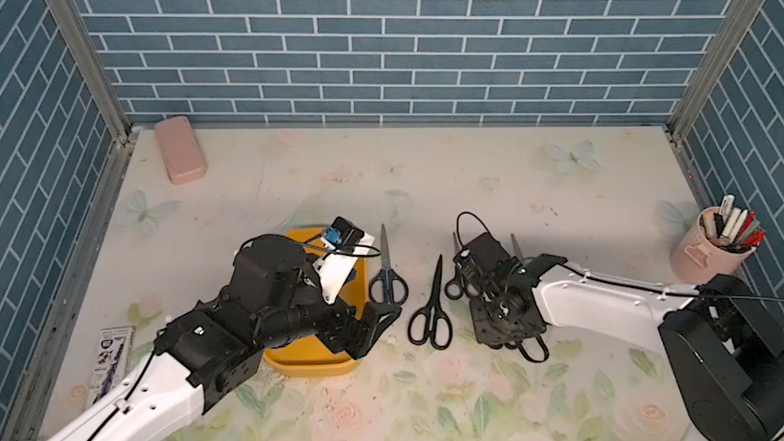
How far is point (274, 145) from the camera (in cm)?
121.3
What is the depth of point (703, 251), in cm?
93.6
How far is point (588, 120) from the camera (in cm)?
127.0
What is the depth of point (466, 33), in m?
1.091
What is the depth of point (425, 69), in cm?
115.9
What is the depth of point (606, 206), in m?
1.121
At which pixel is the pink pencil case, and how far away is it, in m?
(183, 159), 1.165 m
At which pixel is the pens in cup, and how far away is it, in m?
(731, 226), 0.957 m
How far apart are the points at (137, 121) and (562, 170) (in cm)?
89.4
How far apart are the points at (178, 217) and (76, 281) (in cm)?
20.2
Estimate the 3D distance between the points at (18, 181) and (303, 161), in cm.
48.9
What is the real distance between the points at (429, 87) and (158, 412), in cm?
84.3
